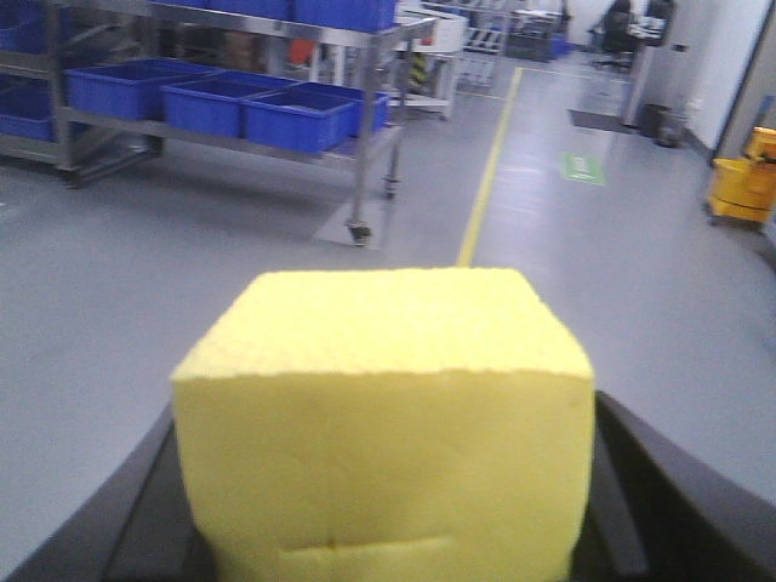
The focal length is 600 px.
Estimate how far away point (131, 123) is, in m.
2.534
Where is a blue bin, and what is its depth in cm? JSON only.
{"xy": [292, 120], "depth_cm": 234.3}
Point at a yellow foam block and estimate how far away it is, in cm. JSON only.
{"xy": [386, 424], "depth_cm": 7.7}
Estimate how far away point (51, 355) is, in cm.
169.3
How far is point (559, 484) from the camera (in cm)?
8.3
